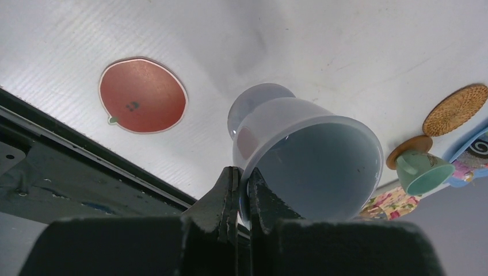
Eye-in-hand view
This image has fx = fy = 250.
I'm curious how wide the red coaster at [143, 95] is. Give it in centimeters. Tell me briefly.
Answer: Edge to edge, the red coaster at [143, 95] spans 7.9 cm.
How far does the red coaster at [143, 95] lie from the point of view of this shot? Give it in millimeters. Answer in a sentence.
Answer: The distance between the lens and the red coaster at [143, 95] is 244 mm.
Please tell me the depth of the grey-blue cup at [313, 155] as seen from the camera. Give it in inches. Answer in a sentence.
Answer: Seen from the camera, the grey-blue cup at [313, 155] lies at a depth of 7.4 in.
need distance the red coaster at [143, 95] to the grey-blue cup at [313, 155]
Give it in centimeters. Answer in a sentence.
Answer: The vector from the red coaster at [143, 95] to the grey-blue cup at [313, 155] has a length of 17.1 cm.
